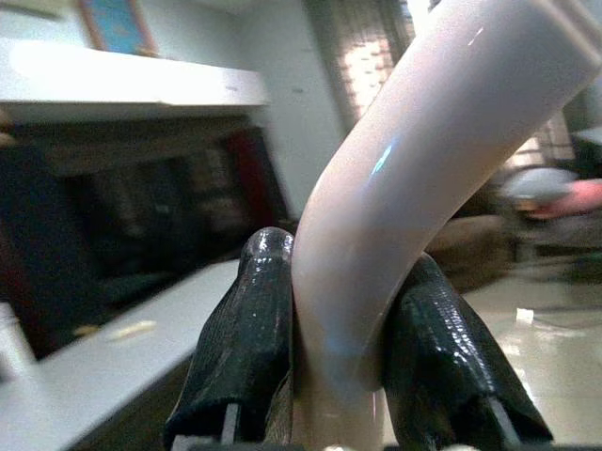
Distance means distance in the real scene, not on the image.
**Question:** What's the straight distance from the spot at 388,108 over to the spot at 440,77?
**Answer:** 0.4 in

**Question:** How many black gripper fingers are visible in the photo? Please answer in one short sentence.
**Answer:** Two black gripper fingers are visible.

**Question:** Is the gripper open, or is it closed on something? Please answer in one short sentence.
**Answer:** The gripper is closed on a curved, pale object.

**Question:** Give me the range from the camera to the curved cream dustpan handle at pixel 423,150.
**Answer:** 2.3 in

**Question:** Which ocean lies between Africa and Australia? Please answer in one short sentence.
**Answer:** The Indian Ocean lies between Africa and Australia.

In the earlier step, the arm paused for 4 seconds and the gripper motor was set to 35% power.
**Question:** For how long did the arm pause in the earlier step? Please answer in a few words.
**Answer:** 4 seconds

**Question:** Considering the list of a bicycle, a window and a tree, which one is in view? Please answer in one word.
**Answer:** Window

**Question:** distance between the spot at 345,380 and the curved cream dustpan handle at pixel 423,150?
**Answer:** 1.7 in

